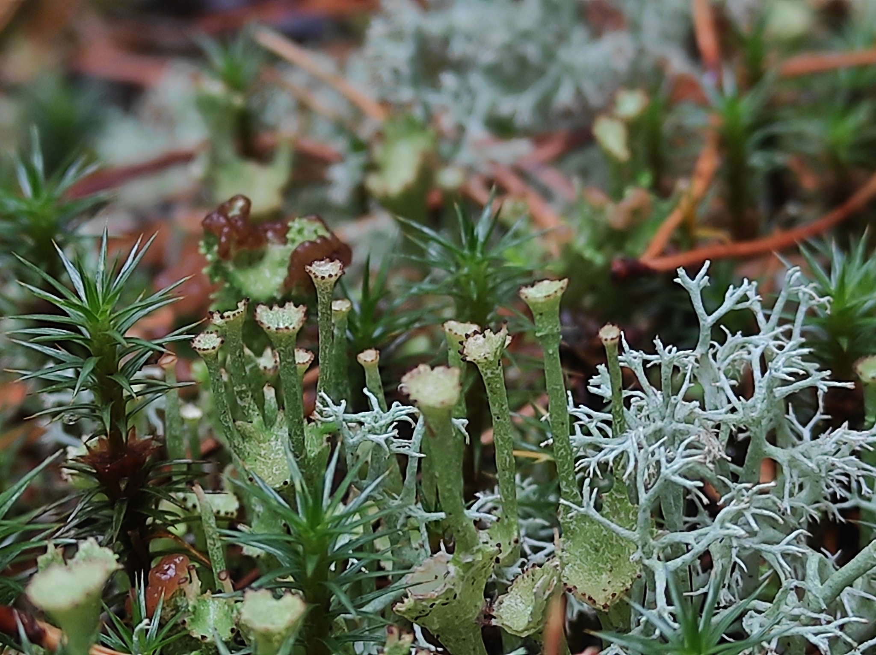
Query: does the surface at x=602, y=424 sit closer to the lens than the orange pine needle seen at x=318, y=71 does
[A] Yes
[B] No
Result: A
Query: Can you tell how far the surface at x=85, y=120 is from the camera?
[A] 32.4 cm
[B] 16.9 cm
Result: B
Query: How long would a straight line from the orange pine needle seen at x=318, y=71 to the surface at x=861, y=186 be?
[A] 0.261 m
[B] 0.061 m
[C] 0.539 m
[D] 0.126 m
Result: B
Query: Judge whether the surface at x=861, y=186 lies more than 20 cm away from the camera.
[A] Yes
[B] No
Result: B
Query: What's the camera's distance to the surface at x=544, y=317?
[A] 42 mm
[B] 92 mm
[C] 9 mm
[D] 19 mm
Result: B
